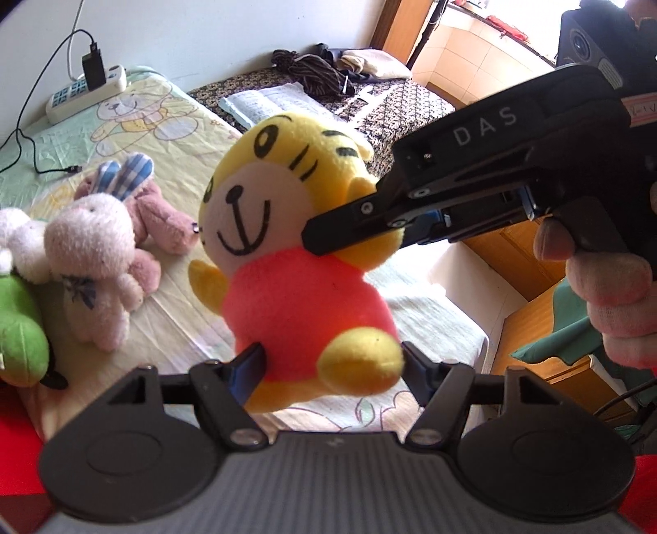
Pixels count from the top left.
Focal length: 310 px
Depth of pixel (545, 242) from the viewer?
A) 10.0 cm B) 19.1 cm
A) 10.0 cm
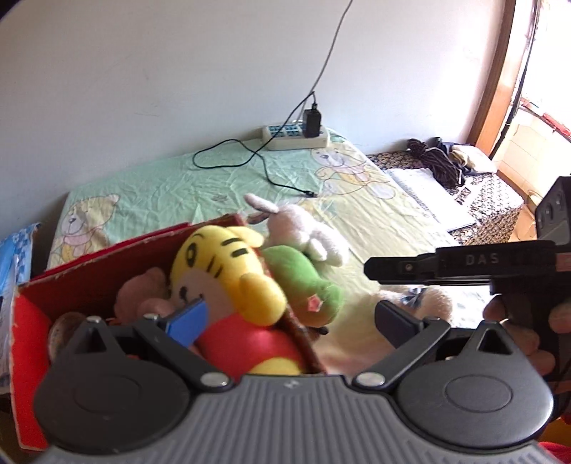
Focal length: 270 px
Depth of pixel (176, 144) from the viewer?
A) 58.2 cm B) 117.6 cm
A) 58.2 cm
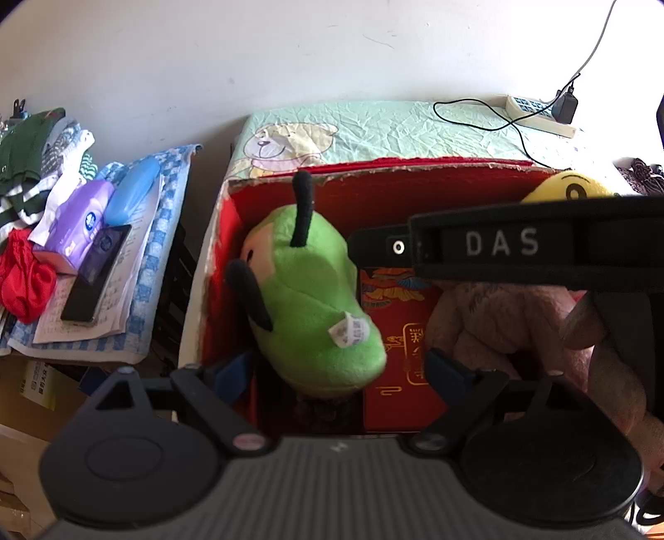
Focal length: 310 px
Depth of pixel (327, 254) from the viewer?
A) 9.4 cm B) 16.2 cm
B) 16.2 cm
